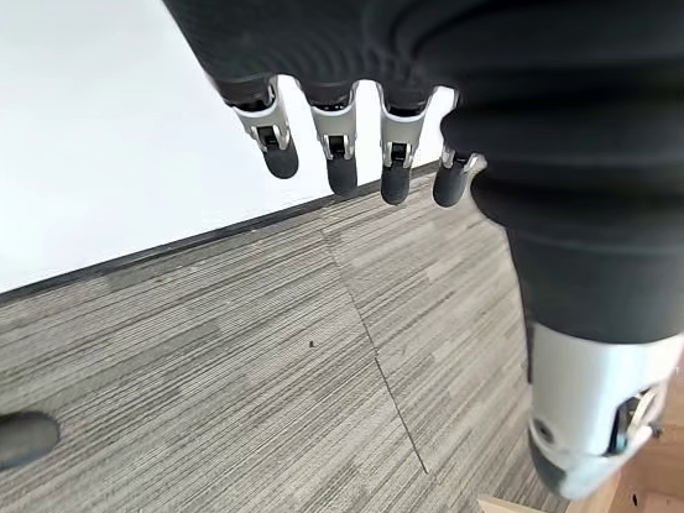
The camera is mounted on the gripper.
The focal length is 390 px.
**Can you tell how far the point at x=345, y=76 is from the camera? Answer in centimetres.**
8 centimetres from the camera.

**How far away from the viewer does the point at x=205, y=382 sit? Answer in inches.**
That's 24 inches.

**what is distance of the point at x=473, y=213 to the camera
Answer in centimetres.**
Roughly 112 centimetres.

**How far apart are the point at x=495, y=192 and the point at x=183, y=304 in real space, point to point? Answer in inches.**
It's about 25 inches.

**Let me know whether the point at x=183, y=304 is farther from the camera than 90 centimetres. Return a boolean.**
false

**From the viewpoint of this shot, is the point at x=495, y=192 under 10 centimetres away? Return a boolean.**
true

